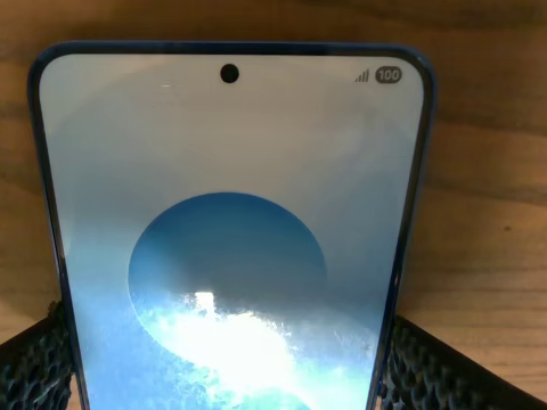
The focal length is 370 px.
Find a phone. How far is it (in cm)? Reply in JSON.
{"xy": [230, 152], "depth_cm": 6.9}
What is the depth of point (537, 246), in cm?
8.6
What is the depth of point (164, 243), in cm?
7.6
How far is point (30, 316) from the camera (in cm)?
9.2
